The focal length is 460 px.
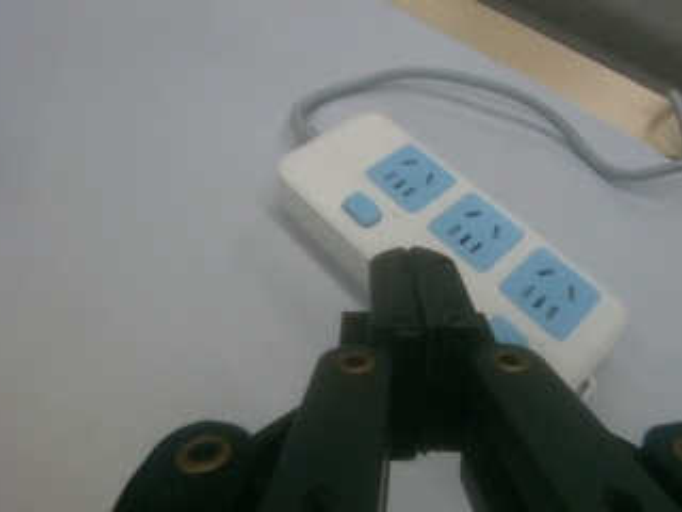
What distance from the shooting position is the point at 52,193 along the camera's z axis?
246 mm

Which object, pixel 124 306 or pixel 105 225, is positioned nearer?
pixel 124 306

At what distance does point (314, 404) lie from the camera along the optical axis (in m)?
0.06

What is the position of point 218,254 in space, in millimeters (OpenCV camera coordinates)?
(-60, 0, 231)

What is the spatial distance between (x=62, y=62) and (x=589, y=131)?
34.2 cm

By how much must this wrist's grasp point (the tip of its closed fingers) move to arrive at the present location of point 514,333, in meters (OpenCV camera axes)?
(0.055, 0.023, 0.070)

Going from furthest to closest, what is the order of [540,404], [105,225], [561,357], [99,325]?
[105,225]
[99,325]
[561,357]
[540,404]

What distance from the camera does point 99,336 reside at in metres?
0.21

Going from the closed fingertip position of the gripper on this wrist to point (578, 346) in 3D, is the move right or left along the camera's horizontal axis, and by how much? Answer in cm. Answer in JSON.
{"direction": "right", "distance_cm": 8.0}

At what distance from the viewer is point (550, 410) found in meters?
0.06

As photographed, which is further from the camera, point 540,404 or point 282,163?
point 282,163

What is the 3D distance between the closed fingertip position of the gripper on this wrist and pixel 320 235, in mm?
116

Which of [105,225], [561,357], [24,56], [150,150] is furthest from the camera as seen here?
[24,56]

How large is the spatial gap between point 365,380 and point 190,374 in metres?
0.15

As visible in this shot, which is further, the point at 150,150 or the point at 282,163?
the point at 150,150

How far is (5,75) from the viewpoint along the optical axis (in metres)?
0.29

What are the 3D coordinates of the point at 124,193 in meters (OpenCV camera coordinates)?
(-0.113, -0.033, 0.248)

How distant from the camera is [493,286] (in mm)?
194

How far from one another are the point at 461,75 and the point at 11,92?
0.27 metres

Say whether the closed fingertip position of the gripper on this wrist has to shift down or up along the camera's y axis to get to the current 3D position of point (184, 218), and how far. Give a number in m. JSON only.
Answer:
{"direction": "up", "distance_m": 0.028}

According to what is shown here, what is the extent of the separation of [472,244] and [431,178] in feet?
0.14

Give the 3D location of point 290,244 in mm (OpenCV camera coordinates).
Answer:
(-25, -6, 236)

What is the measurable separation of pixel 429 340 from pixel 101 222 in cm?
20.9

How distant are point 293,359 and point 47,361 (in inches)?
4.01

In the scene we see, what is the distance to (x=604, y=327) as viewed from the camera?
0.18m

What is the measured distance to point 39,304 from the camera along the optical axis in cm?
21.3

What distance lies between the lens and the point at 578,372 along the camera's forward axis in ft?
0.57
